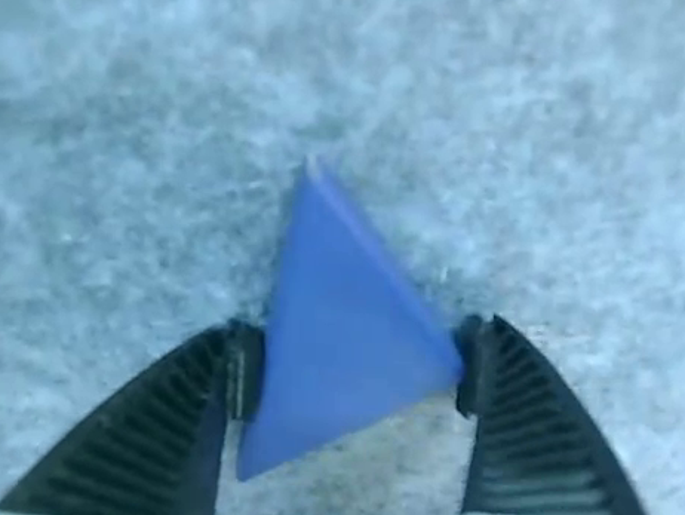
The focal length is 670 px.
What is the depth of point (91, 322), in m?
0.11
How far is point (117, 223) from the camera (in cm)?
10.2
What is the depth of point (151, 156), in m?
0.10
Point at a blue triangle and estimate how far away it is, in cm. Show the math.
Pixel: (358, 349)
Endpoints: (268, 318), (460, 358)
Size in the image = √((460 − 268)² + (358 − 318)²) = 196 px
Physical size ≈ 3.2 cm
Depth = focal length × physical size ÷ size in the image = 670 × 3.2 ÷ 196 = 10.9 cm
